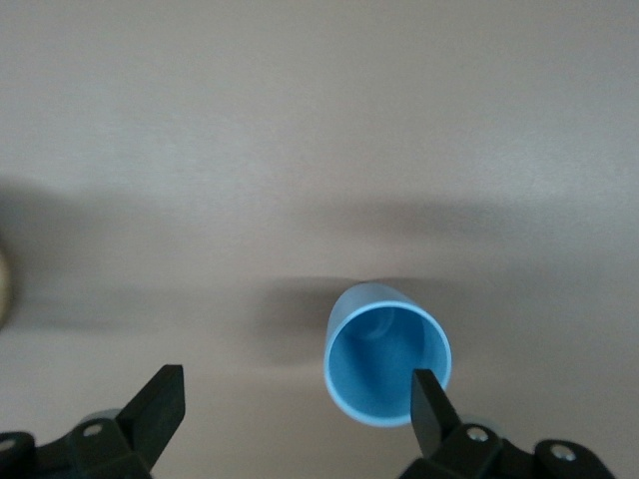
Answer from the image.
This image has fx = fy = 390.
Prompt: The point at (115, 322) — depth (meters)?
Response: 0.330 meters.

Prompt: How far does the point at (277, 192) sit from the point at (454, 338) (meters)?
Response: 0.201 meters.

Prompt: Looking at this photo, what's the depth of the cup at (386, 363) (meters)?
Response: 0.299 meters.

Prompt: Along the viewing direction, how far away is the point at (135, 246) (meters)?
Response: 0.321 meters.

Prompt: depth from camera for the point at (277, 192)
In meters, please.
Response: 0.319 meters.

